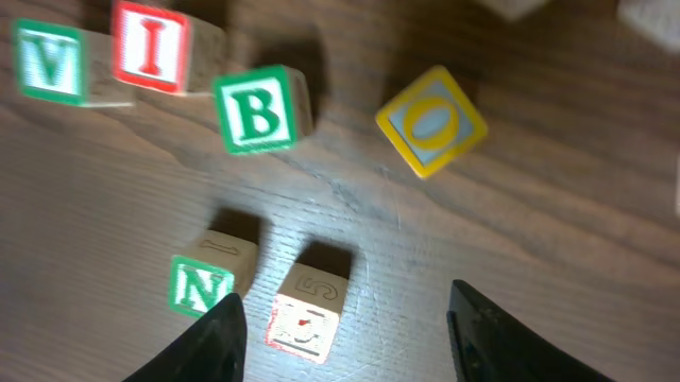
Input: Between the green-faced block at (202, 282) and the cube at (430, 122), which would min() with key set to pixel x return, the green-faced block at (202, 282) or the cube at (430, 122)?
Output: The green-faced block.
Input: On a mirror-reversed display of this view, which side of the green-faced block at (202, 282) would the cube at (430, 122) show up on, right or left?
Output: Left.
